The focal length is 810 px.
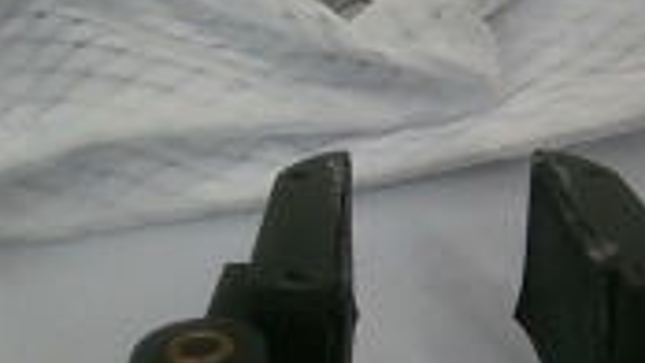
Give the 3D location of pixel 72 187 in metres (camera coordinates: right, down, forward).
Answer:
(-0.048, 0.001, 0.160)

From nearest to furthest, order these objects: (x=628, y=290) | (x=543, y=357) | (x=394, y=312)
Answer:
(x=628, y=290)
(x=543, y=357)
(x=394, y=312)

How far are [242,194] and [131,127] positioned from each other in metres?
0.02

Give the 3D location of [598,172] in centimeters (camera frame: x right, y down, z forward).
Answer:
(3.2, -0.1, 9.2)

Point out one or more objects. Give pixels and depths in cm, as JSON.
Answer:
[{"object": "pouch", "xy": [409, 31], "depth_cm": 14.9}]

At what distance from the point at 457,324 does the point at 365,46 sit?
53 mm

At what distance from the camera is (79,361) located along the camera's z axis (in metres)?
0.15

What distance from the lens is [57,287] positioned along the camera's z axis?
0.16 meters

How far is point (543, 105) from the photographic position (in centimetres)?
14.4

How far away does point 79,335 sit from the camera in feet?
0.50

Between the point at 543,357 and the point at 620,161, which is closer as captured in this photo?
the point at 543,357

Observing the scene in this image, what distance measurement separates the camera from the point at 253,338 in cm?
7.3

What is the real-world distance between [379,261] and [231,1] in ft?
0.19

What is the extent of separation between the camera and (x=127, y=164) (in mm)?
161

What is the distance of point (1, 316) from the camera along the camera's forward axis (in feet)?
0.51

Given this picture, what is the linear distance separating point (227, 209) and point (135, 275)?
0.02 m

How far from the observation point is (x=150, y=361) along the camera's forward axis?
0.07 m

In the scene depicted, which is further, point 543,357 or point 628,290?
point 543,357
